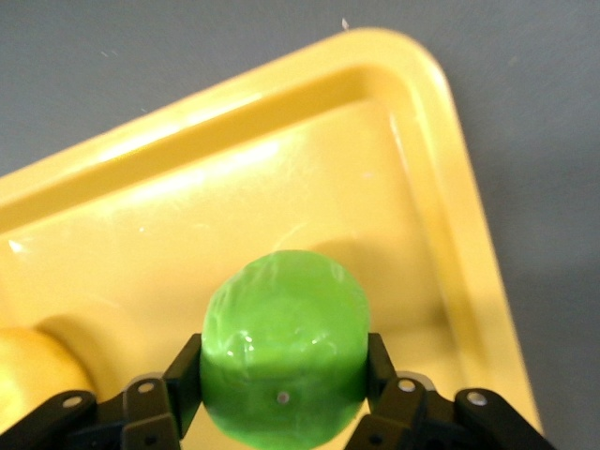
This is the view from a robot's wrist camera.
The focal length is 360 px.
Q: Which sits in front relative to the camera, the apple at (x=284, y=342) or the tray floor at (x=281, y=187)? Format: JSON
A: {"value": "apple"}
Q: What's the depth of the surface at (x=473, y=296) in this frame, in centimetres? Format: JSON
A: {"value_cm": 16.1}
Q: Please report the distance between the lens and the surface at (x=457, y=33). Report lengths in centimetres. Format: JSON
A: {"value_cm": 16.9}
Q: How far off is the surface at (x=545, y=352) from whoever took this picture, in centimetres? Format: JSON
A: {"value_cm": 18.5}
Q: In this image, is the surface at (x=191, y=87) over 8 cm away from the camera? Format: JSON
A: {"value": true}
